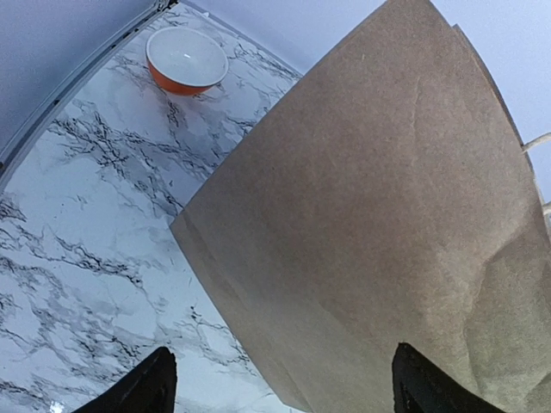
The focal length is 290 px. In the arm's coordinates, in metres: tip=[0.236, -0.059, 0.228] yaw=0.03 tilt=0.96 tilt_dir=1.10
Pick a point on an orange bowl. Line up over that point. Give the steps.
Orange bowl: at (185, 60)
Spot straight below the gripper: (161, 331)
Error right in the image ≈ -0.024 m (as if seen from straight overhead; perspective puts the point's pixel right of the landing spot)
Error up in the image ≈ 0.357 m
Image right, in the arm's axes = (cos(yaw), sin(yaw)) = (cos(0.03), sin(0.03)) = (1.000, 0.030)
Image up, in the arm's axes = (-sin(yaw), cos(yaw)) = (-0.030, 1.000)
Move = error right × image right + error up × image up = -0.024 × (1.000, 0.030) + 0.357 × (-0.030, 1.000) = (-0.035, 0.356) m
Target = tip + move = (0.236, -0.059) + (-0.035, 0.356) = (0.201, 0.297) m
Distance to move = √((-0.035)² + 0.356²) = 0.358 m
Lined up already (within 0.02 m)? 0.358 ≥ 0.02, so no
